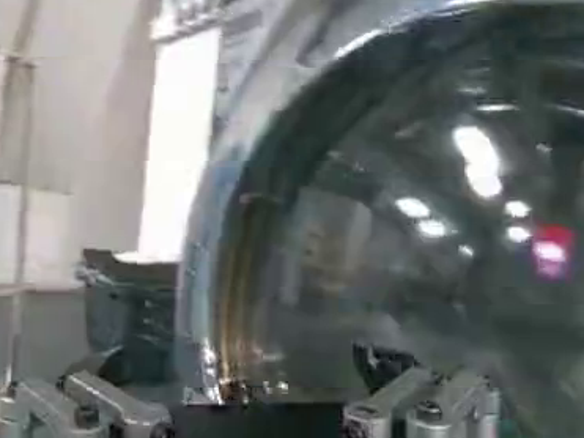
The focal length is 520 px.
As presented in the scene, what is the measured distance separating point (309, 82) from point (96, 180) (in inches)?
111.29

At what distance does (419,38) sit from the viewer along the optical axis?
376 mm

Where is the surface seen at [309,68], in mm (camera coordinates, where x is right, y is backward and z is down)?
(12, -428, -120)

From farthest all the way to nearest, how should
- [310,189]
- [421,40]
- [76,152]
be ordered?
[76,152], [310,189], [421,40]

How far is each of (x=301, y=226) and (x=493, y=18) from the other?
23.4 cm

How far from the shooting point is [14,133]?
1.361m

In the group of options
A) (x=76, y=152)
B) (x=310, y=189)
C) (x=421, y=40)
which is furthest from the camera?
(x=76, y=152)

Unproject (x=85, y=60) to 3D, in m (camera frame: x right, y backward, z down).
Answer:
(-0.619, -1.505, -0.475)

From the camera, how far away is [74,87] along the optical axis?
149.4cm

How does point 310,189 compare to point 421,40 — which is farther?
point 310,189

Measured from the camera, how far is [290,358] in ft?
1.693

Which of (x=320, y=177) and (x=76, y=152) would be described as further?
(x=76, y=152)

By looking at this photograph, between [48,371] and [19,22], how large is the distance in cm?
108.6

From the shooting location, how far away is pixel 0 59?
1290 mm

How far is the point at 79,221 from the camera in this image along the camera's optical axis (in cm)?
294.7

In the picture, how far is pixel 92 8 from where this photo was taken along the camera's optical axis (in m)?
1.484

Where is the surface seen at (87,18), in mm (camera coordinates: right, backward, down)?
(-603, -1482, -593)

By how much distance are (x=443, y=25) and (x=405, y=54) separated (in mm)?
35

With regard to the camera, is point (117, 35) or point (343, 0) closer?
point (343, 0)

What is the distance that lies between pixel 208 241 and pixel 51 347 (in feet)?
5.546

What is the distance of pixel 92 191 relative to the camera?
117.50 inches

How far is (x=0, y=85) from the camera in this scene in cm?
129.6

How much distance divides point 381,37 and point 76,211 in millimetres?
2874
